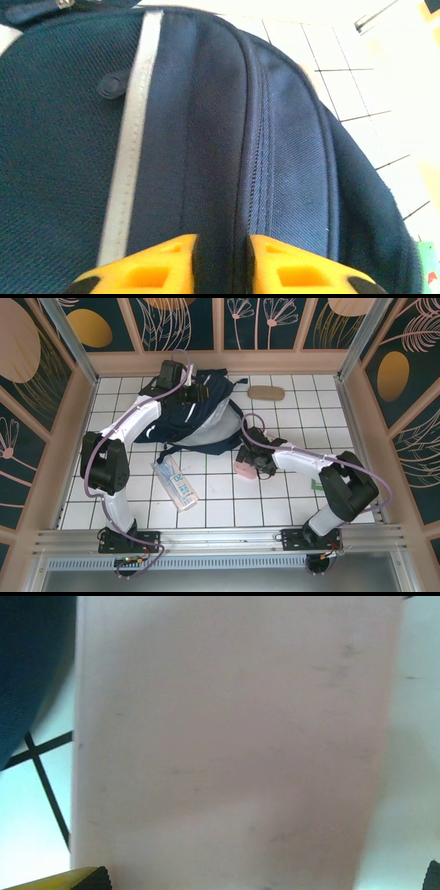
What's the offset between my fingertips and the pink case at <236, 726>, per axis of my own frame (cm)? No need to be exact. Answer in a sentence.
To land the fingertips on the pink case at <236, 726>, translate the gripper 1 centimetre to the left, 4 centimetres up and 1 centimetre forward.

